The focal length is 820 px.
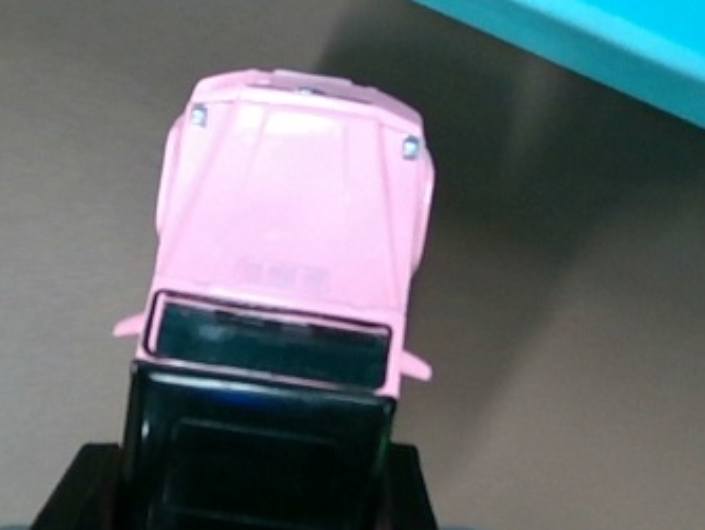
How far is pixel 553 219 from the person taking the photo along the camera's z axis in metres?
0.240

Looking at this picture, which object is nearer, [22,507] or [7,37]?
[7,37]

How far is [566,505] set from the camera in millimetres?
255

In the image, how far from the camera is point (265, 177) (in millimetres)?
143

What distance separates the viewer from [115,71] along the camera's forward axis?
23.1 cm

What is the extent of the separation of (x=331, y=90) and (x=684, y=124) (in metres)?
0.128

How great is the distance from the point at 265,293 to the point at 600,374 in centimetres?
14.2

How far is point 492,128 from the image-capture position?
23.5 centimetres

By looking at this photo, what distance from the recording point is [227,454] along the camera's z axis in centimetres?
13.7

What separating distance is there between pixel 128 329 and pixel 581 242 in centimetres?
13.0

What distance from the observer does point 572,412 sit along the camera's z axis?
0.821 feet

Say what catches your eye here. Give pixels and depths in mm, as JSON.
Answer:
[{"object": "pink jeep toy", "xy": [291, 236], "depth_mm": 141}]

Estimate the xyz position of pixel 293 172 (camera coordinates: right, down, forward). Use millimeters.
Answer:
(-11, -16, 143)

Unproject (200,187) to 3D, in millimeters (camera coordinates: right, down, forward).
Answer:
(-27, -14, 143)

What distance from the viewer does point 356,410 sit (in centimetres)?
13.8

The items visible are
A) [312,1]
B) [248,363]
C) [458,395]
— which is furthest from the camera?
[458,395]

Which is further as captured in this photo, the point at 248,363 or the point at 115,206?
the point at 115,206

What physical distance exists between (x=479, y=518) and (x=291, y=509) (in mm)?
132
